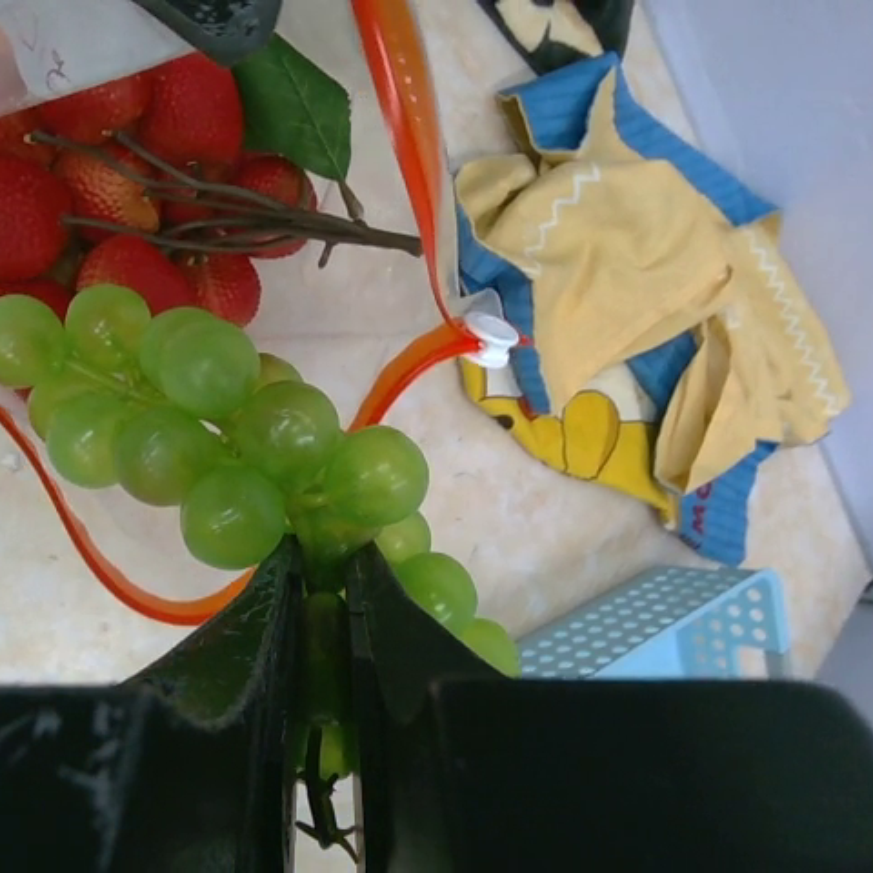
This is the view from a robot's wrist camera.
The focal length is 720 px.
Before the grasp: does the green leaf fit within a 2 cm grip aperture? No.
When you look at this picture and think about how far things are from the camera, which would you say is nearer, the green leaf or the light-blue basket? The green leaf.
